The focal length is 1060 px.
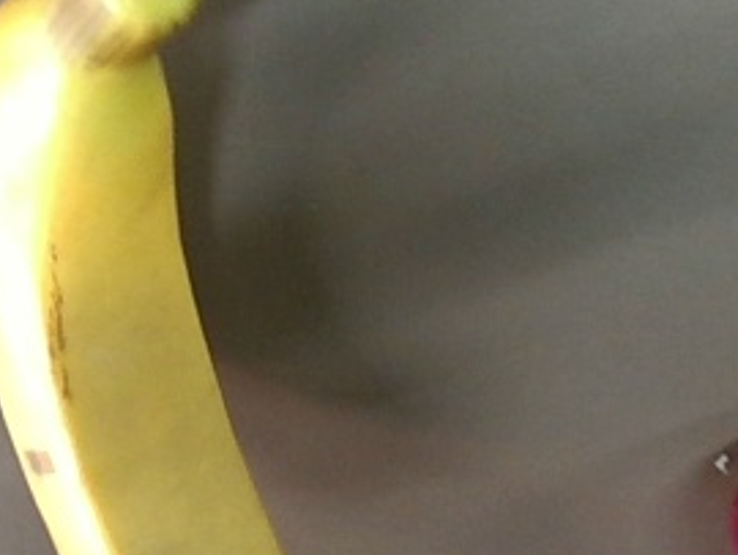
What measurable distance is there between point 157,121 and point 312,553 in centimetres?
13.8

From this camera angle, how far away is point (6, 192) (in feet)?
0.488

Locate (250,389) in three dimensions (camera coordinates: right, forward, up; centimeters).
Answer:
(-2.7, 23.6, -2.5)

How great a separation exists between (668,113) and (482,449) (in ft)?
0.278

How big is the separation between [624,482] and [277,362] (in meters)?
0.086

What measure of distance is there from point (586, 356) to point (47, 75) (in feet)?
0.459

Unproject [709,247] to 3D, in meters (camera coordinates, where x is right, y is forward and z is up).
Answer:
(0.068, 0.229, 0.006)

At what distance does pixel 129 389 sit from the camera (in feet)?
0.538

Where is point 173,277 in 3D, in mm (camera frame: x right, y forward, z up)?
(-32, 171, 0)

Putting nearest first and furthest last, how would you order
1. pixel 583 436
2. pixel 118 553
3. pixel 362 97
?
pixel 118 553, pixel 362 97, pixel 583 436

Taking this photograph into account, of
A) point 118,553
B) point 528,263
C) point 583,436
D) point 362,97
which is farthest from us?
point 583,436

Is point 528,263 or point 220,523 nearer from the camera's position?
point 220,523

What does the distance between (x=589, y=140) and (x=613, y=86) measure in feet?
0.038

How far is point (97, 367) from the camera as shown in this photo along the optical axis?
0.160 meters

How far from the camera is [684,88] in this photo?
0.212m

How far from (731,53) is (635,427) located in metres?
0.086

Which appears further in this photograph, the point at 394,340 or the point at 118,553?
the point at 394,340

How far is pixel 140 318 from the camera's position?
0.541 feet

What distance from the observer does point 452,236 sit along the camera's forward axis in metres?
0.223

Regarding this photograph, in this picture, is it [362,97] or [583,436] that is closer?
[362,97]

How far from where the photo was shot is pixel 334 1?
19.8cm

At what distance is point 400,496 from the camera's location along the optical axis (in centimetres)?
25.2

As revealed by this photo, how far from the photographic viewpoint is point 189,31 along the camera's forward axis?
0.198 metres
